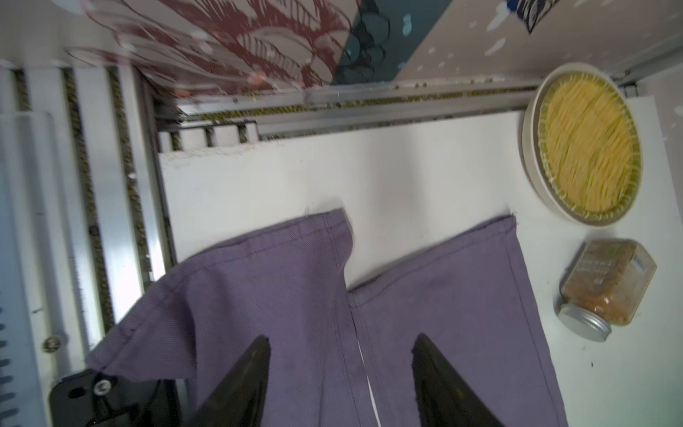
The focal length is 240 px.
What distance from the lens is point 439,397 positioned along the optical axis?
0.231 feet

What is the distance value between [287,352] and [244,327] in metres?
0.044

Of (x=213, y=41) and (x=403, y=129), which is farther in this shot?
(x=403, y=129)

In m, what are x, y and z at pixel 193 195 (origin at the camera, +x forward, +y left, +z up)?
(0.208, 0.127, 0.011)

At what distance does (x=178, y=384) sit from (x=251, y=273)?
0.098 meters

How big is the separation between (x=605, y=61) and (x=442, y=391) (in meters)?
0.590

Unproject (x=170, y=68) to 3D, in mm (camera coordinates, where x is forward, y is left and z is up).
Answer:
(214, 152, 117)

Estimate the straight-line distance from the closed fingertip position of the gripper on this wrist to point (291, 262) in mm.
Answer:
137

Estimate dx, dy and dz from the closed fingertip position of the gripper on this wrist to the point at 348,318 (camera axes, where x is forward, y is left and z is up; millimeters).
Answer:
(138, -8, -50)

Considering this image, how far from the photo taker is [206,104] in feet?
0.853

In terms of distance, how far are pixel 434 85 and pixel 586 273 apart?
29.3cm

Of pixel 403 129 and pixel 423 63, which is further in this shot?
pixel 423 63

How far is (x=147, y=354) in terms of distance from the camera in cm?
16.7

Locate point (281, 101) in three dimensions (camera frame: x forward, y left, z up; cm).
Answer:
(28.1, 6.8, 11.7)

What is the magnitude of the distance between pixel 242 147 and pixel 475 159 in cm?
26.1

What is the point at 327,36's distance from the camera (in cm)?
21.8

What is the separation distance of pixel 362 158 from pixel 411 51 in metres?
0.127

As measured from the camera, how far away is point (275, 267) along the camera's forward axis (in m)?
0.220

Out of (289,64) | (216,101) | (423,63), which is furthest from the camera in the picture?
(423,63)

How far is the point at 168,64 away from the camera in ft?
0.684

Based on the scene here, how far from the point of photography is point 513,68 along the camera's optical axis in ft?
1.158

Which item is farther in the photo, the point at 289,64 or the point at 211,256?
the point at 289,64

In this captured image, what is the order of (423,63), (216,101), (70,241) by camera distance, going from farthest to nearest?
(423,63)
(216,101)
(70,241)

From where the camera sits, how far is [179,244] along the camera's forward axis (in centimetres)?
20.3

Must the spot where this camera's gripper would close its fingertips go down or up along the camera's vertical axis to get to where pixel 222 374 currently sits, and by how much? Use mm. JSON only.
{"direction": "down", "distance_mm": 74}

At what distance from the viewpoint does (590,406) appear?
0.306 m

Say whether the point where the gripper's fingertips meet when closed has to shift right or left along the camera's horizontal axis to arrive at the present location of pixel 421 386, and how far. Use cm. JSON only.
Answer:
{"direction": "right", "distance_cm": 2.9}
